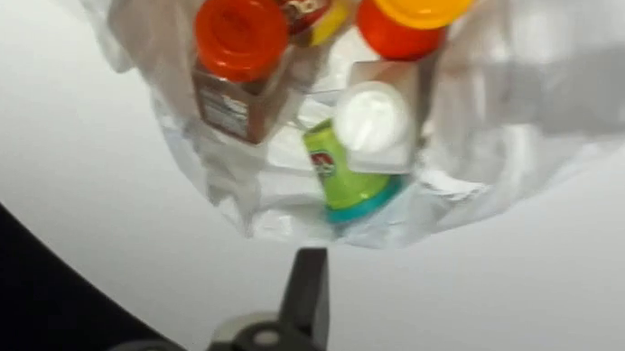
If the photo were a map with north at the top, would the green cup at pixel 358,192 be north of the round white cap at pixel 369,120?
A. yes
B. no

B.

Suppose a haze effect is added that grows stronger toward the bottom of the picture; which of the round white cap at pixel 369,120 or the green cup looks hazier?
A. the green cup
B. the round white cap

A.

